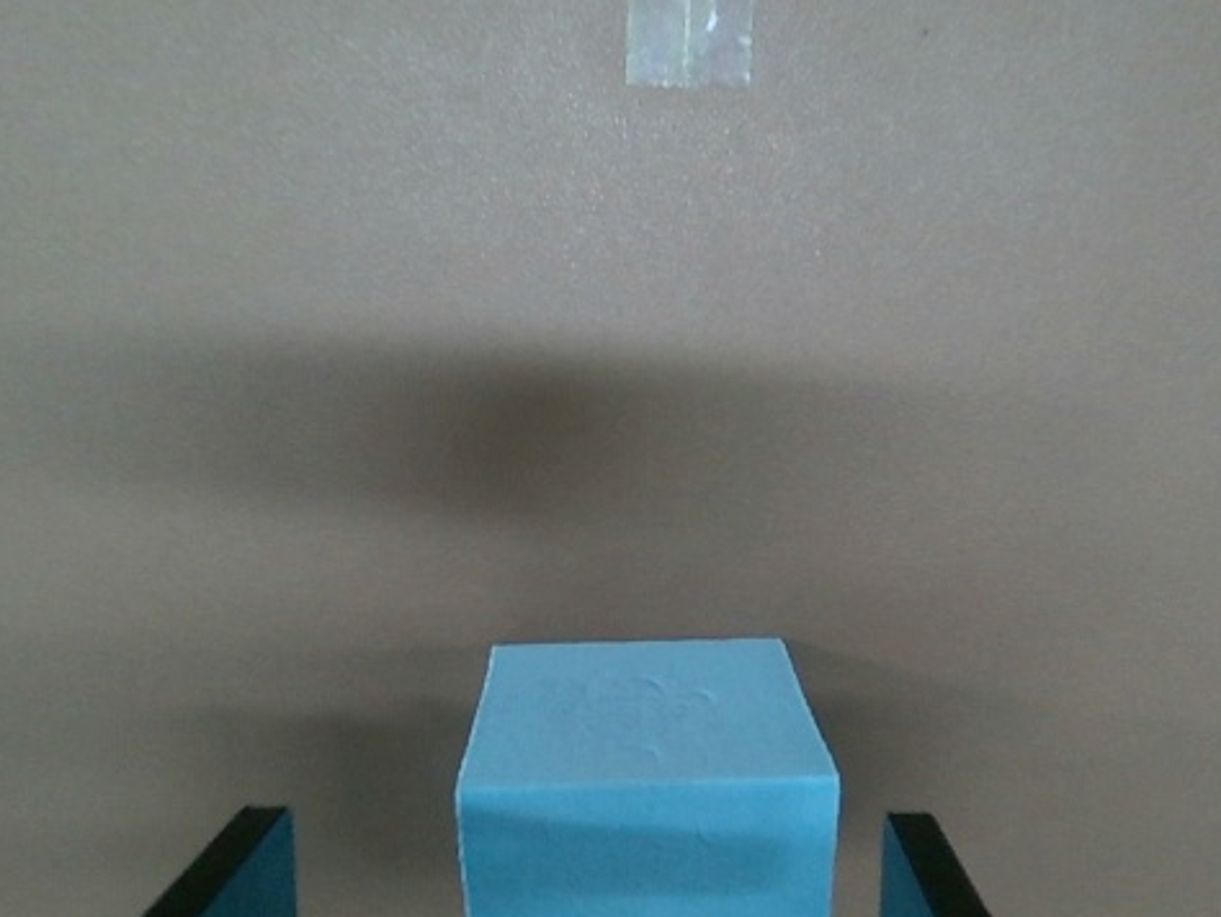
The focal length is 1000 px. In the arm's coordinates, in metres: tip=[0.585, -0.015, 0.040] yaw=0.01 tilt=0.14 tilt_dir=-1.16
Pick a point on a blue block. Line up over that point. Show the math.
Blue block: at (650, 789)
Where the gripper would land: (591, 831)
Error right in the picture: about 0.009 m
Error up in the picture: about 0.015 m
Picture right, in the arm's axes = (cos(yaw), sin(yaw)) = (cos(0.01), sin(0.01)) = (1.000, 0.010)
Picture up, in the arm's axes = (-sin(yaw), cos(yaw)) = (-0.010, 1.000)
Move = error right * picture right + error up * picture up = 0.009 * (1.000, 0.010) + 0.015 * (-0.010, 1.000) = (0.009, 0.015) m
Target = tip + move = (0.585, -0.015) + (0.009, 0.015) = (0.594, 0.000) m
Distance to move = sqrt(0.009^2 + 0.015^2) = 0.017 m
Lined up to begin with (within 0.02 m)? 0.017 < 0.02, so yes
